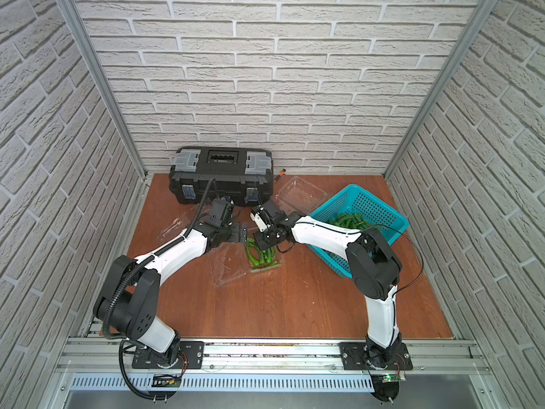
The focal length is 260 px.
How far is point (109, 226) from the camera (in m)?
1.004
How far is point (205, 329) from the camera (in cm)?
80.8
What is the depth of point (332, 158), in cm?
121.2
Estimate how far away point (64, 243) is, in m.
0.752
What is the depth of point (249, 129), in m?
1.089
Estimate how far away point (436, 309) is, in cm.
85.3
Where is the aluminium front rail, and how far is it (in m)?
(221, 356), 0.767 m
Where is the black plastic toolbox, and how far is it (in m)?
(198, 173), 0.988 m
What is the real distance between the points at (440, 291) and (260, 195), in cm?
73.8
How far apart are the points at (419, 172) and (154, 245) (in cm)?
109.5
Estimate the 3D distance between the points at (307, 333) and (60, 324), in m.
0.733
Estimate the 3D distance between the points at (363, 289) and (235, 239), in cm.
40.1
